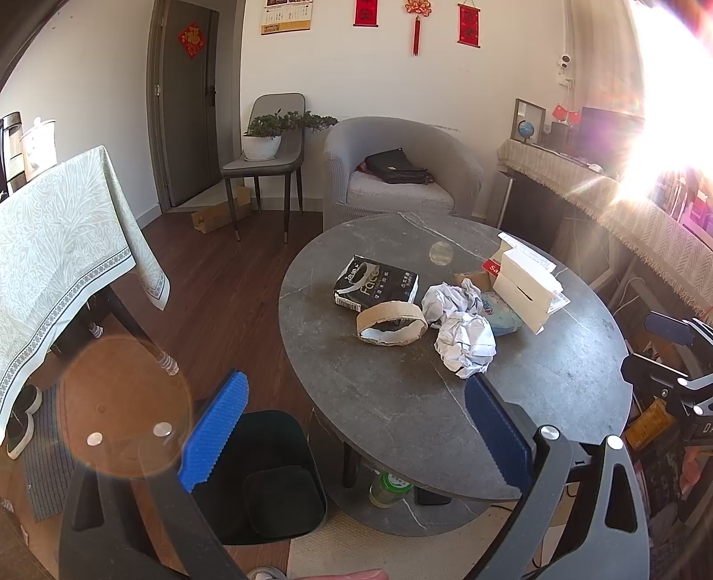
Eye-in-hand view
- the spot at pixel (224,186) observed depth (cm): 228.8
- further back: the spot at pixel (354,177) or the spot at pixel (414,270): spot at pixel (354,177)
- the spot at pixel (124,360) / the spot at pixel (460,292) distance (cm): 111.0
